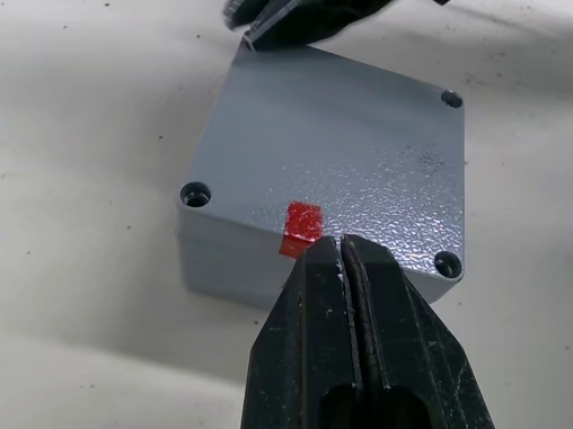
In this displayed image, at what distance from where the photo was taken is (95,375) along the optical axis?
131mm

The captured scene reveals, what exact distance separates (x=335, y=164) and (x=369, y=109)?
0.024 m

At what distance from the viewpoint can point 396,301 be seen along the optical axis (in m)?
0.069

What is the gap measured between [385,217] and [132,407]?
90mm

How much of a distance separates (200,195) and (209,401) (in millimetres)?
65

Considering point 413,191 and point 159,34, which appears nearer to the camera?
point 413,191

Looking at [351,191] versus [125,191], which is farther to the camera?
[125,191]

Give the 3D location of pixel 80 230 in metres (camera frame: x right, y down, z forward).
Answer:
(-0.071, 0.005, 0.154)

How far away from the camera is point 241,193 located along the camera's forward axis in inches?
4.35

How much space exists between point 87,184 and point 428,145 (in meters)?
0.120

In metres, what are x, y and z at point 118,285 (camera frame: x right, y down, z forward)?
(-0.055, 0.023, 0.147)

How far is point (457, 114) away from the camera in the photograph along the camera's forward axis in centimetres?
13.1

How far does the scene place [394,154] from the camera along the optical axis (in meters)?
0.125

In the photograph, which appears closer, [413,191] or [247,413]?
[247,413]

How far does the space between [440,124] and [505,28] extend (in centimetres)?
18.6

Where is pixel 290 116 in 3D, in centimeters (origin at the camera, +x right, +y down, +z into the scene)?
(0.1, -2.8, 12.5)

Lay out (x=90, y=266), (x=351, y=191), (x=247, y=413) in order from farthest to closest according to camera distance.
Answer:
(x=90, y=266) → (x=351, y=191) → (x=247, y=413)

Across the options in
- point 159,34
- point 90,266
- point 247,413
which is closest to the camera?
point 247,413

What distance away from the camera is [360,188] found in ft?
0.385

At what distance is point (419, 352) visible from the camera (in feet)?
0.201

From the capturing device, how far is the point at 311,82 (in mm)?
132

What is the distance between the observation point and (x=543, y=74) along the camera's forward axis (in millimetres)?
251
